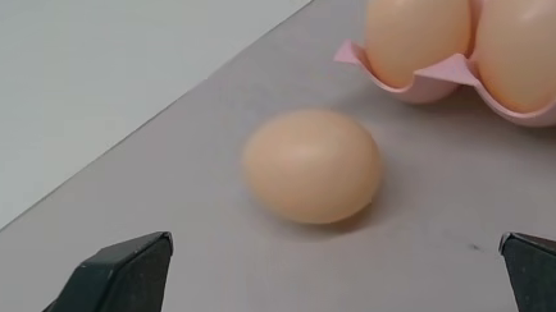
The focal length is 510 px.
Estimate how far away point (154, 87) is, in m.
0.271
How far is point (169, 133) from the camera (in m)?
0.244
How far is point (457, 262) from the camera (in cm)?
15.7
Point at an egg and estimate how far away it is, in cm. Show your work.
Position in the image: (311, 165)
Endpoints: (244, 166), (383, 166)
Size in the image = 383 - 244 = 139 px
Physical size ≈ 4.7 cm
Distance from the camera = focal length × physical size / size in the image = 510 × 4.7 / 139 = 17.2 cm
